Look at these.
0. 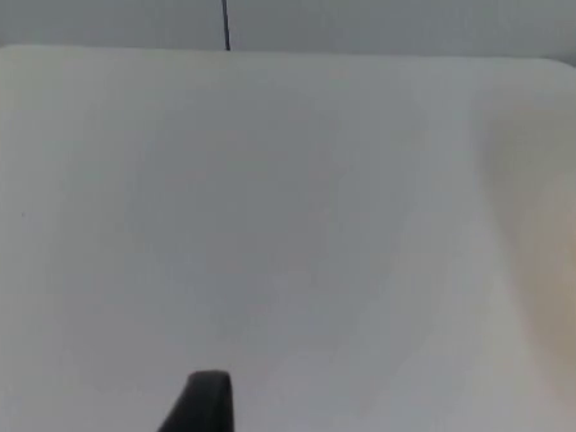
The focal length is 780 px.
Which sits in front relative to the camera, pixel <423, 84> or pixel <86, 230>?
pixel <86, 230>

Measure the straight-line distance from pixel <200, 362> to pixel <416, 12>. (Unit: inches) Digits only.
12.9

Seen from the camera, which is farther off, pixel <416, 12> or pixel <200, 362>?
pixel <416, 12>

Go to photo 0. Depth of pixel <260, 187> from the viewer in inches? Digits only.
22.5

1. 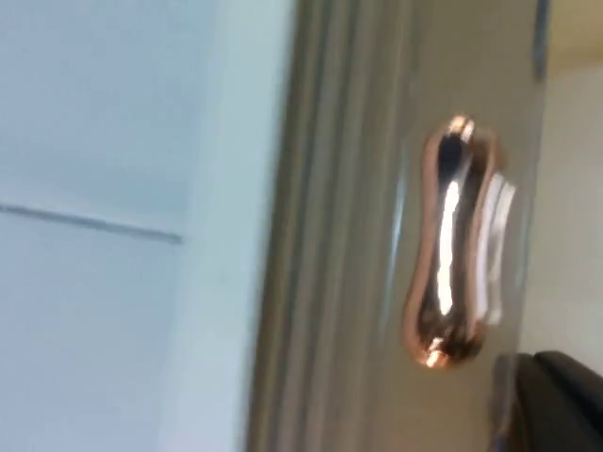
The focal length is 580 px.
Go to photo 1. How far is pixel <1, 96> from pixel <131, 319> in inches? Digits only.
6.0

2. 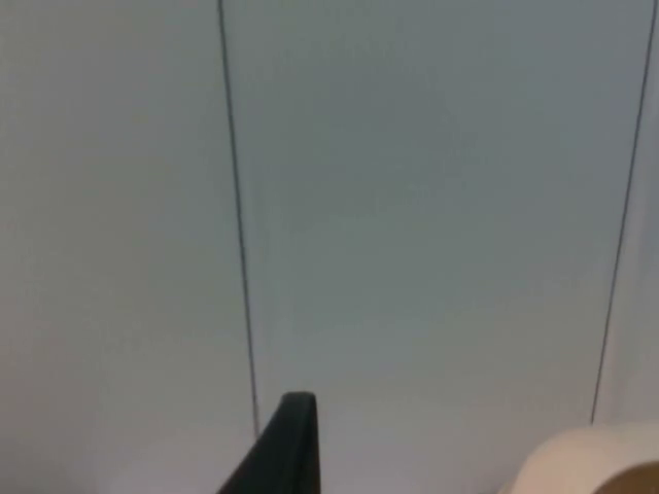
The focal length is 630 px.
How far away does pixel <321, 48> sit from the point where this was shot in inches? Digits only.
22.2

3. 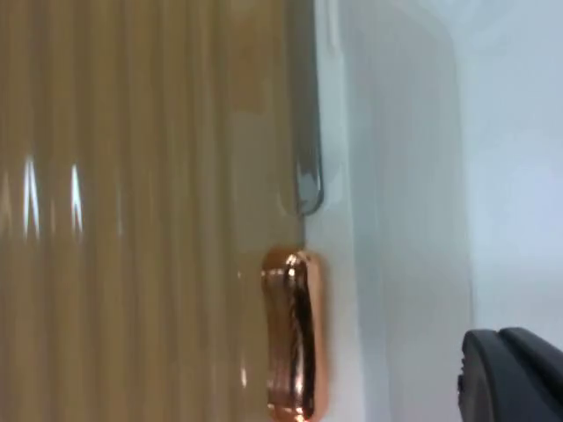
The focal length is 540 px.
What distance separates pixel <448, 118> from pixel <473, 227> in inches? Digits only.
2.1

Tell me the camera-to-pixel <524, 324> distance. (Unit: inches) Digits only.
9.2

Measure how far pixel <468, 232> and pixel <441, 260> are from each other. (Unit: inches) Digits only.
0.8

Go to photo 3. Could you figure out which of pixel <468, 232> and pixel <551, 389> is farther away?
pixel <468, 232>

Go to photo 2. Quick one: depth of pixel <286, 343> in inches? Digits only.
27.0

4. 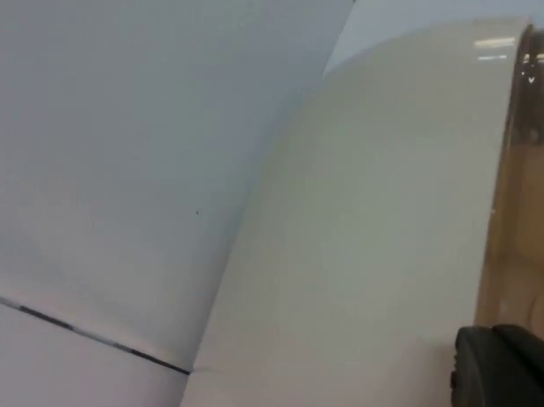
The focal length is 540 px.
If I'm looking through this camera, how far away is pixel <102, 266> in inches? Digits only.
13.9

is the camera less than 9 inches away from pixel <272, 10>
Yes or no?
no

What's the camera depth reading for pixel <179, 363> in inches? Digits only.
17.3

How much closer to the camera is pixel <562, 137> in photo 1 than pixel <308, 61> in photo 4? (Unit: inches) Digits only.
8.0

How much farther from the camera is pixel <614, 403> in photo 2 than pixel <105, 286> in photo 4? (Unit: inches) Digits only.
14.8

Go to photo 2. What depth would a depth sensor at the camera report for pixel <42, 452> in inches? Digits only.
28.8

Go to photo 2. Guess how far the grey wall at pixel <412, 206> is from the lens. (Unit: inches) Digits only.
24.7

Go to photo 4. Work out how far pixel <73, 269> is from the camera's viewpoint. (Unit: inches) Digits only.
13.2

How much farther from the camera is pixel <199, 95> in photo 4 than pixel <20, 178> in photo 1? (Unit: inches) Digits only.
3.1

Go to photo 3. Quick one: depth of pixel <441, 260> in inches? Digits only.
9.7

